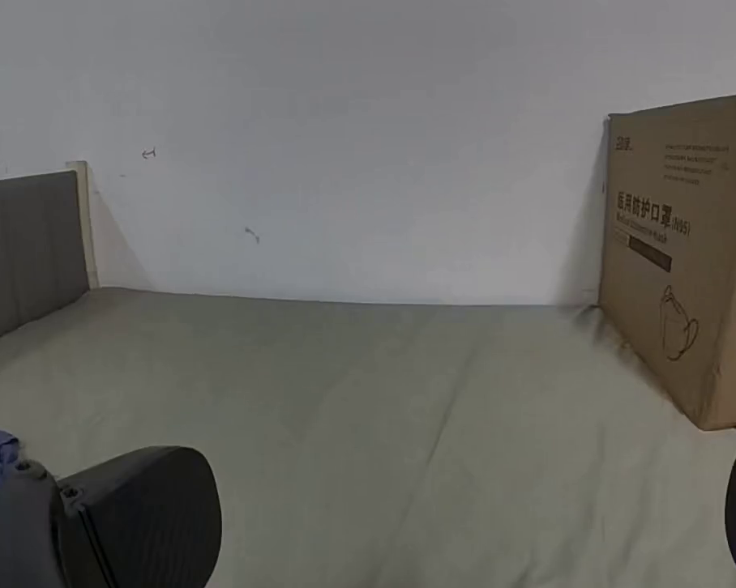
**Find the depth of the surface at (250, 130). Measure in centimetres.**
114.8 centimetres.

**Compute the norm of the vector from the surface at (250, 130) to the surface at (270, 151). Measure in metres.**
0.080 metres.

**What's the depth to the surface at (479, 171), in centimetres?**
107.4 centimetres.

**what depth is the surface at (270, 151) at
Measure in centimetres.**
115.5 centimetres.

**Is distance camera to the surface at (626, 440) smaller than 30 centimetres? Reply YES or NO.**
NO.

